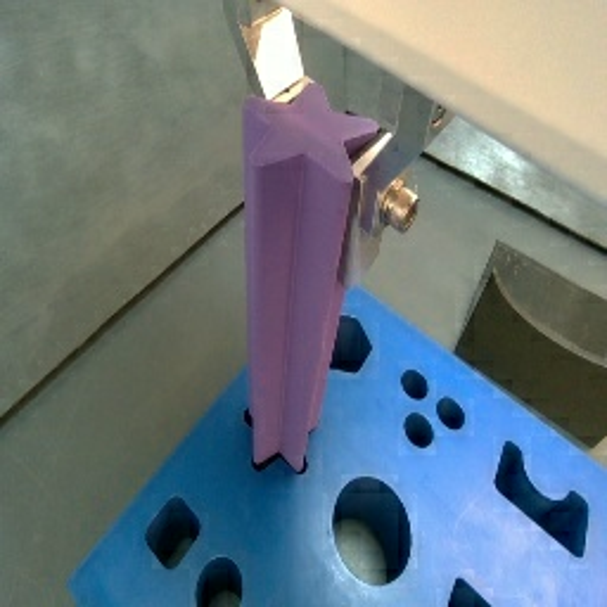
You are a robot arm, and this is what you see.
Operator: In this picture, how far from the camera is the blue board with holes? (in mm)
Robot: 214 mm
